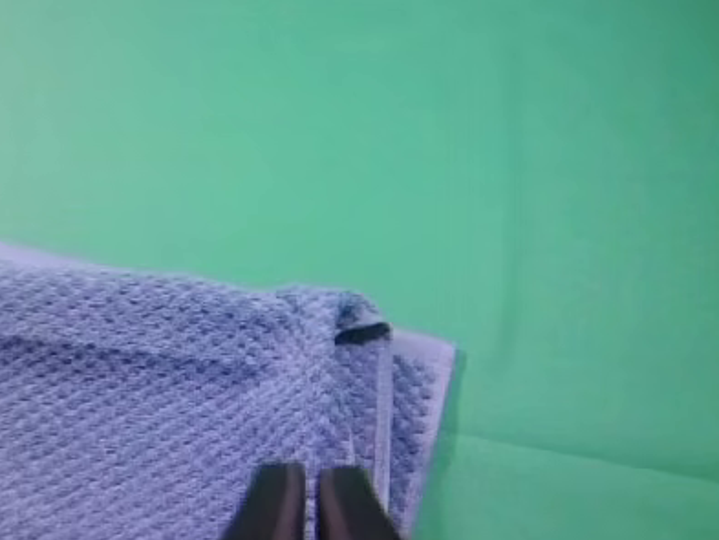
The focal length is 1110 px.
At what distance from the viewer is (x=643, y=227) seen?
1.831 ft

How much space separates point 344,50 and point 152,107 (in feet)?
0.35

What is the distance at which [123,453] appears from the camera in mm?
471

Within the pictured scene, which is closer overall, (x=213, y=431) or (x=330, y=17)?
(x=213, y=431)

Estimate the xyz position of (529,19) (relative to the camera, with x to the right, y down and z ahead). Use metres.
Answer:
(0.092, -0.135, 0.621)

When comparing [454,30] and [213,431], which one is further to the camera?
[454,30]

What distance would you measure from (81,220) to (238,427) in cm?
14.9

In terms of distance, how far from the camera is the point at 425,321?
1.732 ft

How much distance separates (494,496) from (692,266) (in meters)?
0.15

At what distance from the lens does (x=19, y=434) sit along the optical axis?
0.47m

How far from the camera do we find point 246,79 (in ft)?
1.96

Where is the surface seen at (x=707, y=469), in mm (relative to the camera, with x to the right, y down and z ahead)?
(153, 88, 501)

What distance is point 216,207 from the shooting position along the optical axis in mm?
558

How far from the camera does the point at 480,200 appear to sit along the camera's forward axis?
0.56 metres

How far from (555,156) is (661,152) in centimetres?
5.3

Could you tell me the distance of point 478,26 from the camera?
0.62 meters

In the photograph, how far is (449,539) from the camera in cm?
47.7

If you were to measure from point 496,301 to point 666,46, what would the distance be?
18.4 centimetres

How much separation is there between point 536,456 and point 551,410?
0.02 meters

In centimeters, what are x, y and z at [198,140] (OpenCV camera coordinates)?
(-8.4, -6.8, 57.9)
